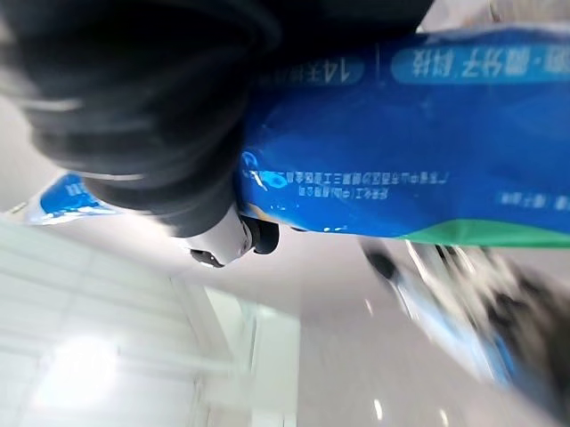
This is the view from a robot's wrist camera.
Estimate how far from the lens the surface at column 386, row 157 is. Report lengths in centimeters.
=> roughly 7.0 cm
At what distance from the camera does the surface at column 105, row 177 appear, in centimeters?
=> roughly 6.9 cm
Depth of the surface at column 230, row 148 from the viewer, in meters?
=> roughly 0.079 m
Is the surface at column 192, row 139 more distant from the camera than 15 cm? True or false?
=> false
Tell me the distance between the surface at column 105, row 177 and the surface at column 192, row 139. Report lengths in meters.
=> roughly 0.024 m
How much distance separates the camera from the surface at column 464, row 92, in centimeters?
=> roughly 5.9 cm
